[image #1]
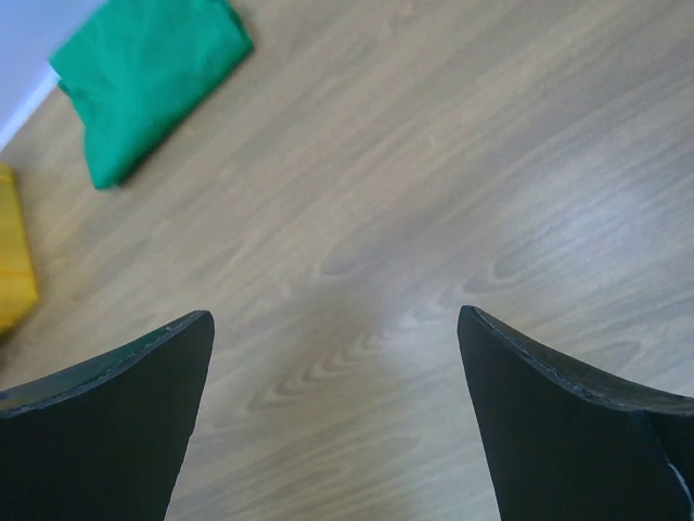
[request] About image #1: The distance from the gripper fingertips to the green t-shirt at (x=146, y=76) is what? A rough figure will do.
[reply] 0.40 m
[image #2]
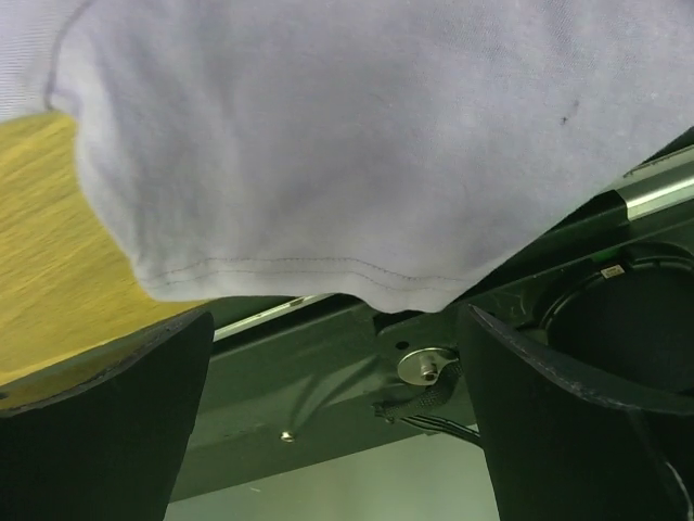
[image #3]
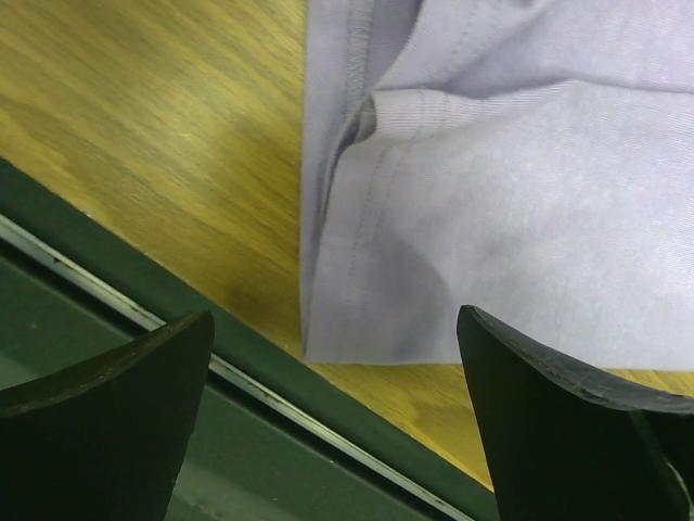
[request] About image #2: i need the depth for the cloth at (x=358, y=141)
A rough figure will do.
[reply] 0.14 m
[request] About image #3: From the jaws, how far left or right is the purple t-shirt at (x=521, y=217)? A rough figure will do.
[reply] right by 0.07 m
